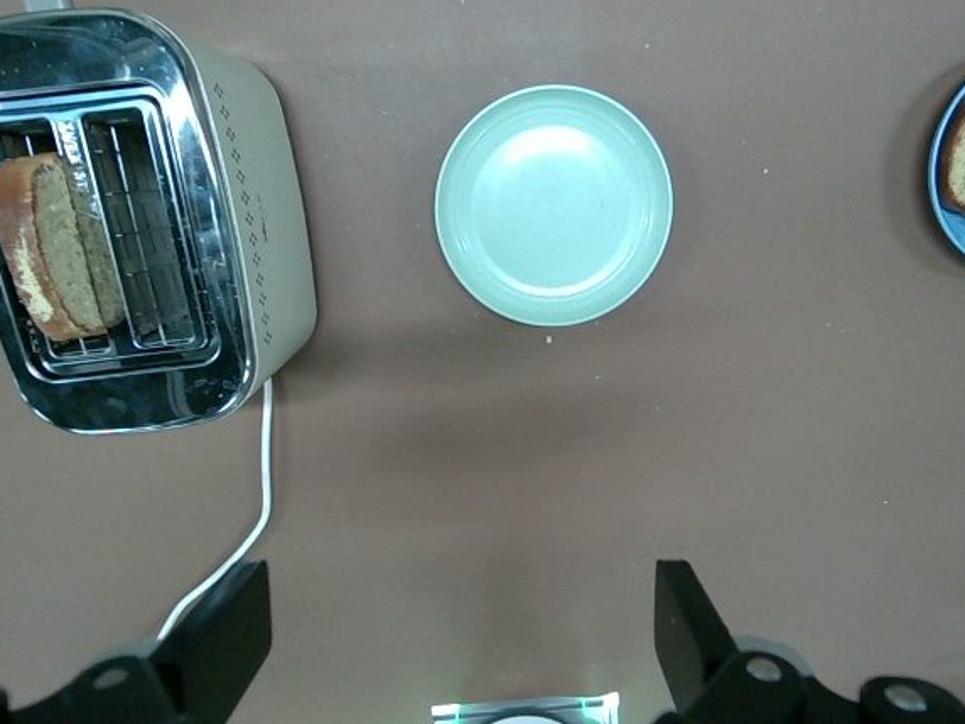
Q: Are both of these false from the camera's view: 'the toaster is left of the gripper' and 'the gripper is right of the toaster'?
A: no
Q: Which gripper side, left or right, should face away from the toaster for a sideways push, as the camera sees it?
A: right
